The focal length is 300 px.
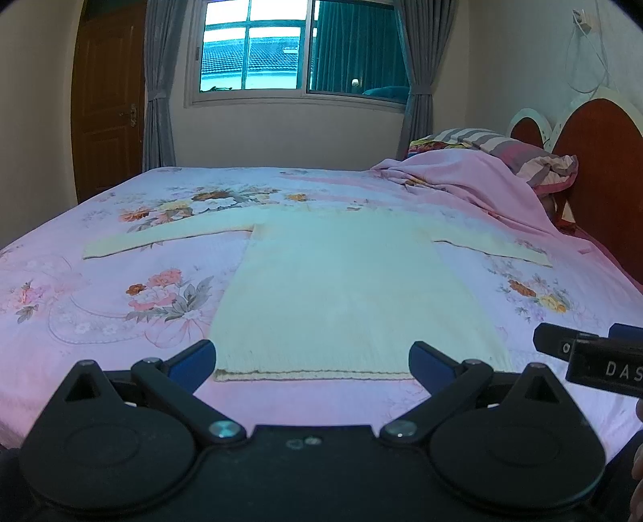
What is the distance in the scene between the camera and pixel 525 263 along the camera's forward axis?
0.571m

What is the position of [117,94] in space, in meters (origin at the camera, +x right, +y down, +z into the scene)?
(-1.562, -1.413, 1.683)

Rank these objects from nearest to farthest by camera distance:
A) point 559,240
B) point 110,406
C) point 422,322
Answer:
point 110,406, point 422,322, point 559,240

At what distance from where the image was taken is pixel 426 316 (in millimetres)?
374

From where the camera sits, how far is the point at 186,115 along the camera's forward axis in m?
1.847

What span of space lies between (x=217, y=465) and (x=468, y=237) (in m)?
0.745

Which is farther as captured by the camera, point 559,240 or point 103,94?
point 103,94

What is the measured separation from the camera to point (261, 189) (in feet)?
3.119

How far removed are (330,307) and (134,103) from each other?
237.6cm

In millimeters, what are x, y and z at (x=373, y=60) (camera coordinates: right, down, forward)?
(446, -1599, 1818)

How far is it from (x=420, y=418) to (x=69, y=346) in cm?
38.1

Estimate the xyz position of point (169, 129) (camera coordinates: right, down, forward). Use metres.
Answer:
(-1.063, -1.056, 1.838)

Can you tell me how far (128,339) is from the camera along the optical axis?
0.293m

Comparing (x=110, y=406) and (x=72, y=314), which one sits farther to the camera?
(x=72, y=314)

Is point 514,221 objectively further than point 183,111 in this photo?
No

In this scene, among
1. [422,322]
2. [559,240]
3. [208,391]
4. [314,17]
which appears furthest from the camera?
[314,17]

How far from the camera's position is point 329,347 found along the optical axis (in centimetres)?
31.9

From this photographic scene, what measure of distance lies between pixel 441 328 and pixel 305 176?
96.7 centimetres

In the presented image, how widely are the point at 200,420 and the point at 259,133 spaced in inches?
85.43

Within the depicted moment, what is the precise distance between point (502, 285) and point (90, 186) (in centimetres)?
288.6

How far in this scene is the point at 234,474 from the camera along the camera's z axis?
0.150ft

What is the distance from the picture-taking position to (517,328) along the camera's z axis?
13.98 inches

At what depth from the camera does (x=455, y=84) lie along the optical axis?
5.740ft
